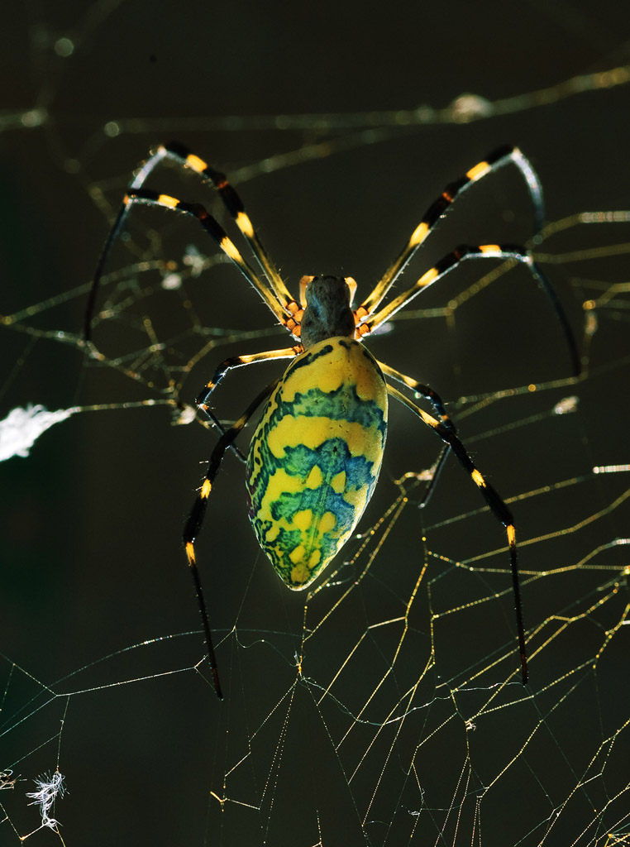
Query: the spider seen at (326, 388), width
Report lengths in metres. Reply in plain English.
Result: The spider seen at (326, 388) measures 0.037 meters across.
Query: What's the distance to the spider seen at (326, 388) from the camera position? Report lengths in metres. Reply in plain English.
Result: In this image, the depth of the spider seen at (326, 388) is roughly 0.065 meters.
